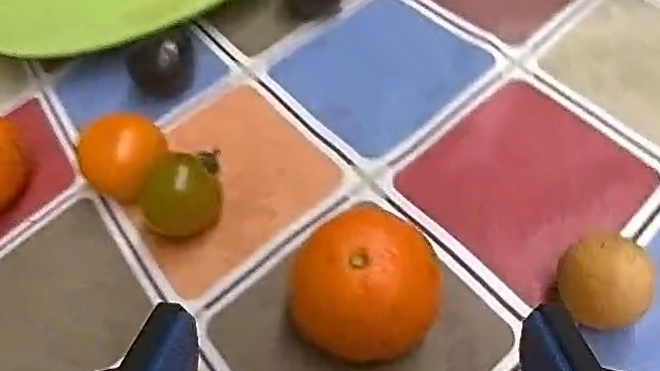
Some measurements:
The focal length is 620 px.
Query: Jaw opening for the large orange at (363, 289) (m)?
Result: 0.038 m
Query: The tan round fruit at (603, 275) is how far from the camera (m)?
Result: 0.146 m
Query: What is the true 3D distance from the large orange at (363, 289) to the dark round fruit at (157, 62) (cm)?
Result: 13.2 cm
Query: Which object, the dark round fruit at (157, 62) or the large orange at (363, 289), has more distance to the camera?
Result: the dark round fruit
